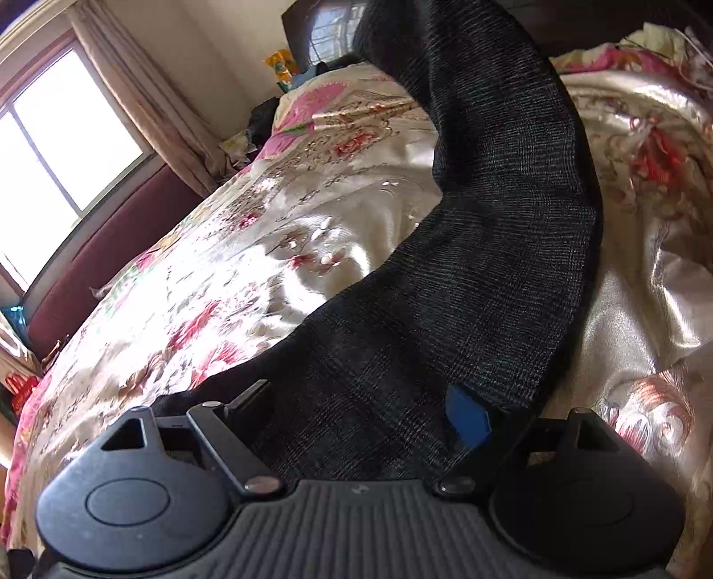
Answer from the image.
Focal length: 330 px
### depth from camera for the spot at pixel (230, 324)
Report lengths in meters.
approx. 0.341 metres

### the camera and the spot at pixel (218, 238) more than 0.4 metres apart? (Y/N)
Y

### Is the spot at pixel (325, 561) more distant from the camera than 0.06 metres? (Y/N)
N

### What's the camera's distance to the spot at pixel (179, 118), in meters?
approx. 1.678 metres

